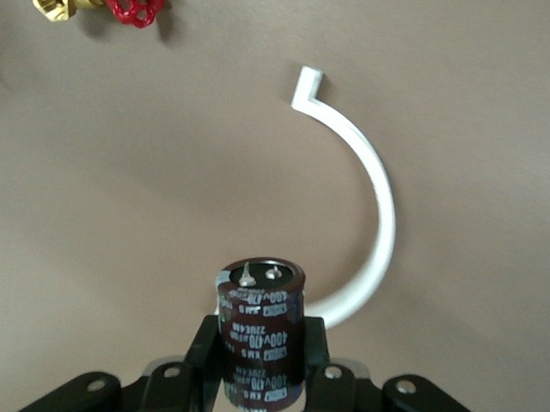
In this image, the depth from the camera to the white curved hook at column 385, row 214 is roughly 9.9 inches.
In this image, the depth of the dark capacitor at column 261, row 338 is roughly 5.4 inches.
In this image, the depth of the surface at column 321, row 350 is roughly 5.3 inches.
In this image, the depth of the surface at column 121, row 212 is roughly 12.8 inches.
